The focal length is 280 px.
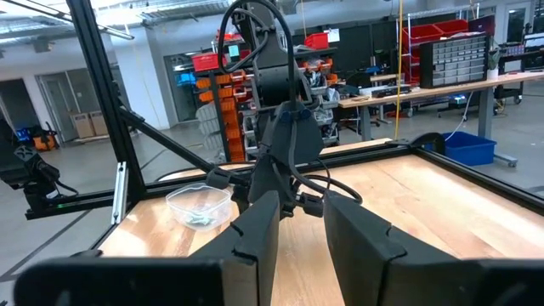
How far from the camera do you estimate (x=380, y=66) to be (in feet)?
12.453

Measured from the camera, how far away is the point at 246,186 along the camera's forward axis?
0.421m

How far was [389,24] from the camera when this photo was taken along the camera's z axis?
4.349 m

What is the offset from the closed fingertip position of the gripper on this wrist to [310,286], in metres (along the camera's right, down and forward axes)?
(0.037, 0.146, 0.232)

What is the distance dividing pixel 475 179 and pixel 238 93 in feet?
7.426

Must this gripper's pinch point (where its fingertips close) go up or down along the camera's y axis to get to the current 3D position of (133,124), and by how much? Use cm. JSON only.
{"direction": "up", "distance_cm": 8.9}

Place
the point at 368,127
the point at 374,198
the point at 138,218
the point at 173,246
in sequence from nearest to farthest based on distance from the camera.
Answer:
the point at 173,246 < the point at 374,198 < the point at 138,218 < the point at 368,127

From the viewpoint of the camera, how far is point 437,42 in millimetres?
2220

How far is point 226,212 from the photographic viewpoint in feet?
1.794

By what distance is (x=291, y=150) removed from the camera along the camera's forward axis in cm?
32.6

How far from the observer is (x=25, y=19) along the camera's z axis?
433.9 cm

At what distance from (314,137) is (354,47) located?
178.31 inches

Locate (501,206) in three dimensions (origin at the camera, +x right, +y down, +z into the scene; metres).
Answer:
(0.369, 0.084, 0.440)

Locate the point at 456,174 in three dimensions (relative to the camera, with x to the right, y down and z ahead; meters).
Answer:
(0.383, 0.043, 0.567)

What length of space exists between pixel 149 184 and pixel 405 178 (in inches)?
24.96

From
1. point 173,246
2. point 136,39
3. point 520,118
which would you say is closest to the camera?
point 173,246

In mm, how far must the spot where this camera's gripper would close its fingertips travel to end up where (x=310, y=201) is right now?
303

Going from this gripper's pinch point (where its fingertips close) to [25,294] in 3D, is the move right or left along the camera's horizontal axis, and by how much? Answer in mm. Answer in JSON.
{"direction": "left", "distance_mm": 43}

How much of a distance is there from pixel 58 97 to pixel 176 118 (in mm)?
2062

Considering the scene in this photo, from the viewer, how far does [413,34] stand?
348.1 cm

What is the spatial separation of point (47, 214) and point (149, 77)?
489.9cm

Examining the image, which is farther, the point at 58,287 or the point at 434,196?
the point at 434,196

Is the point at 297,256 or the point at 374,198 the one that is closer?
the point at 297,256

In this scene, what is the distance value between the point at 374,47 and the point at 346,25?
22.45 inches

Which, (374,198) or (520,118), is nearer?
(374,198)

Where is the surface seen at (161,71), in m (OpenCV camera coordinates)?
(-2.035, -1.510, 5.033)

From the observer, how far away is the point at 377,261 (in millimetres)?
62
